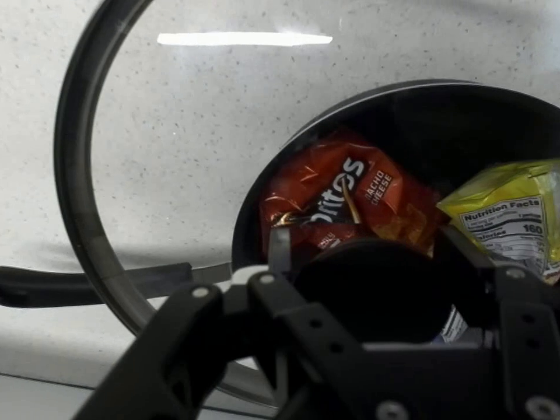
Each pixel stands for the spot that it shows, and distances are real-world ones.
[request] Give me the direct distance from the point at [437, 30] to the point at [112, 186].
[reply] 280 mm
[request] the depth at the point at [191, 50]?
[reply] 301 mm
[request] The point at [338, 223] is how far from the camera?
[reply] 305 mm
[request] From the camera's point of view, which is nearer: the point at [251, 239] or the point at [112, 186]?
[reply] the point at [251, 239]
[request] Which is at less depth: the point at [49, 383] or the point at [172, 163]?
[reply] the point at [172, 163]
